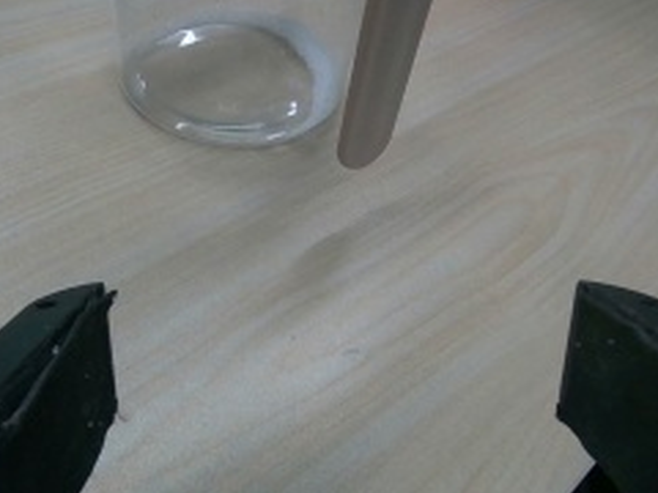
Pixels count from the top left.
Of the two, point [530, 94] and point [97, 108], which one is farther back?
point [530, 94]
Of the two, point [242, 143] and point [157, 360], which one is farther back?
point [242, 143]
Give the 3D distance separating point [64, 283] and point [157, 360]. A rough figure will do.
roughly 32 millimeters
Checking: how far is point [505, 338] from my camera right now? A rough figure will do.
roughly 160 millimeters
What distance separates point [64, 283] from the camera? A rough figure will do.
roughly 144 millimeters
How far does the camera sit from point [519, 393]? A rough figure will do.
roughly 151 millimeters
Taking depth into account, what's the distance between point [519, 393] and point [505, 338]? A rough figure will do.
roughly 16 millimeters
